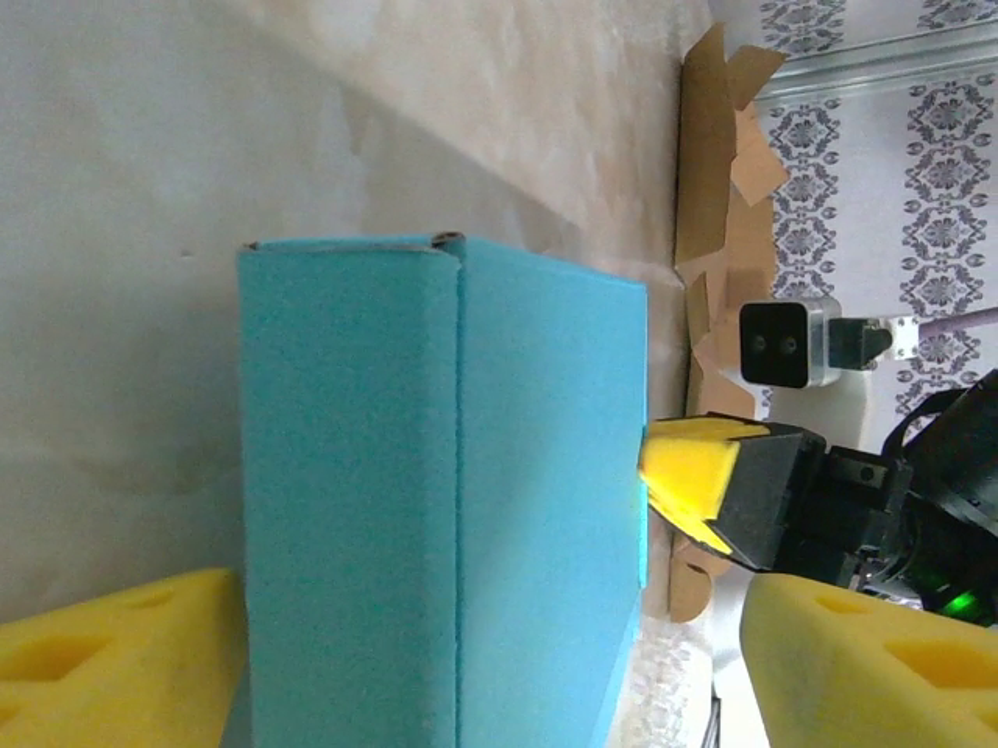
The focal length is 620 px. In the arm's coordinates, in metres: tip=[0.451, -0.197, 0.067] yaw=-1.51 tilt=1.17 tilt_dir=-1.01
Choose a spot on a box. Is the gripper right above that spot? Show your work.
Box: at (437, 499)
Spot straight below the gripper: (493, 602)
Error right in the image ≈ -0.020 m
Error up in the image ≈ 0.019 m
Image right, in the arm's axes = (cos(yaw), sin(yaw)) = (cos(-1.51), sin(-1.51)) = (0.061, -0.998)
Image up, in the arm's axes = (-sin(yaw), cos(yaw)) = (0.998, 0.061)
Move = error right × image right + error up × image up = -0.020 × (0.061, -0.998) + 0.019 × (0.998, 0.061) = (0.018, 0.021) m
Target = tip + move = (0.451, -0.197) + (0.018, 0.021) = (0.469, -0.176) m
Distance to move = √(0.018² + 0.021²) = 0.028 m
Lined up (within 0.02 m)? 0.028 ≥ 0.02, so no
